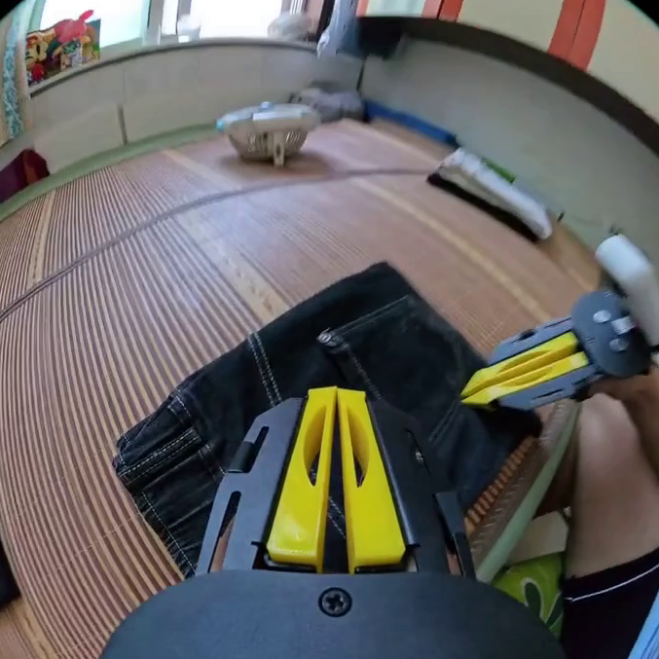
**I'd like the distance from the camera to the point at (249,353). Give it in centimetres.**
28.9 cm

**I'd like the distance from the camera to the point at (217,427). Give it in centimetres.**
23.8 cm

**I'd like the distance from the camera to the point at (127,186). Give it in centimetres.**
74.4 cm

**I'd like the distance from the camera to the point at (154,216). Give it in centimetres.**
59.3 cm

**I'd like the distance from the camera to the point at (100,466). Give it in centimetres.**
23.5 cm

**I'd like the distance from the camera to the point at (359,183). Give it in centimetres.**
83.2 cm

